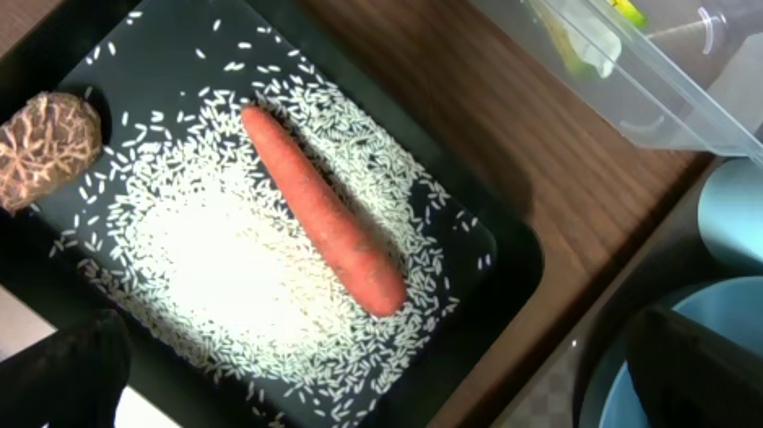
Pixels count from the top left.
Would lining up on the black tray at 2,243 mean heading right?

No.

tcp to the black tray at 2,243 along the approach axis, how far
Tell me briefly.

14.3cm.

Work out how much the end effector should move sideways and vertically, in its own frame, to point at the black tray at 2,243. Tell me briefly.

You'd move 18.8cm left and 8.5cm down.

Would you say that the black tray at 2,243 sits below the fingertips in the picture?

No.

